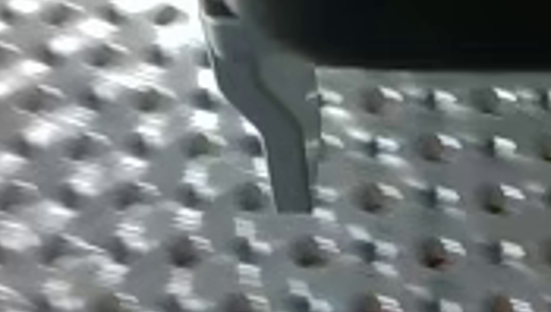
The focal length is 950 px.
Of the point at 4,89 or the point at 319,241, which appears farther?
the point at 4,89

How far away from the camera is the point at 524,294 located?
7.99 inches

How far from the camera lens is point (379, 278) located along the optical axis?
211 millimetres

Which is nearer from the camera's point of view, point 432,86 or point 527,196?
point 527,196

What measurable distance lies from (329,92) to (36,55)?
7.9 centimetres

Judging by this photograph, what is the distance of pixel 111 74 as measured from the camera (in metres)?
0.255

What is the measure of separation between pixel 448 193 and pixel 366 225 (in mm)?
21

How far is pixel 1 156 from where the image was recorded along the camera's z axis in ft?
0.804

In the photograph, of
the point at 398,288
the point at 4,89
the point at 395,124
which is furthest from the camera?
the point at 4,89

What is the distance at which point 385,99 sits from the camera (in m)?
0.238

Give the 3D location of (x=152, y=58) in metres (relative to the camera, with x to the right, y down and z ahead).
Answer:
(-0.032, -0.026, 0.257)

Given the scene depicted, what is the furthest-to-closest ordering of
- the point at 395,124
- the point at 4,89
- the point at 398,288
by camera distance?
the point at 4,89, the point at 395,124, the point at 398,288

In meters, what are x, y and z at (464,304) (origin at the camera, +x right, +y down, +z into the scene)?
(0.041, 0.032, 0.204)

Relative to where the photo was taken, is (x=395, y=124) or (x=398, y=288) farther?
(x=395, y=124)

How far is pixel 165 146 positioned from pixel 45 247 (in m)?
0.036

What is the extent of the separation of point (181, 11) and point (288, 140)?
11.8 centimetres

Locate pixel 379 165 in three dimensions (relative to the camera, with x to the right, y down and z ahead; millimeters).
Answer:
(25, 2, 227)

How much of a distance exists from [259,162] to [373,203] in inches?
1.19

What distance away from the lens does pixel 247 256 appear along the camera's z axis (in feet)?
0.719

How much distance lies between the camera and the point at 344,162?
0.753ft

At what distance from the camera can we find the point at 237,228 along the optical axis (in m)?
0.224

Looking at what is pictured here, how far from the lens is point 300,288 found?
0.212 meters

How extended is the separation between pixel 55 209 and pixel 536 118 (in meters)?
0.117
